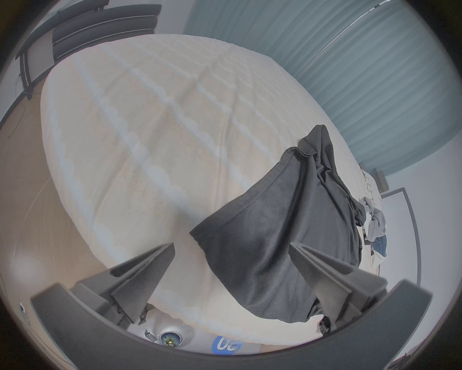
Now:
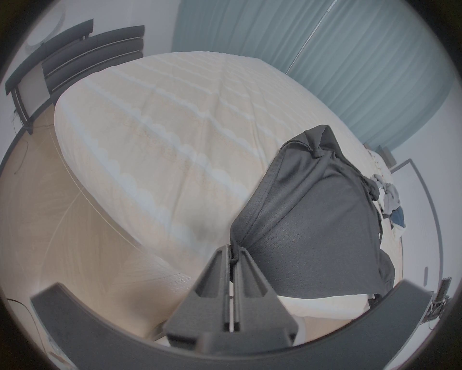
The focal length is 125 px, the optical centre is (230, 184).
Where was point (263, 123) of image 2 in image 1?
[241, 118]
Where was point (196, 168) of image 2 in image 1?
[132, 162]
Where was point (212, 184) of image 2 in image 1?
[144, 184]
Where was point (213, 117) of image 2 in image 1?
[178, 104]
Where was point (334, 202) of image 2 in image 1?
[309, 226]
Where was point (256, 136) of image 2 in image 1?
[225, 132]
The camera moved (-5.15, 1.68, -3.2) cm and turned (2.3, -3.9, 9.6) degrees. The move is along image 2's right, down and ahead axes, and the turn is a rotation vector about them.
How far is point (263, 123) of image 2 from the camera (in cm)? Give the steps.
In image 1: (241, 118)
Lens distortion: too large to triangulate
Estimated depth ≈ 23.2 cm
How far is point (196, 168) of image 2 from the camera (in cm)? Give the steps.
In image 1: (132, 162)
Lens distortion: too large to triangulate
Estimated depth ≈ 14.1 cm
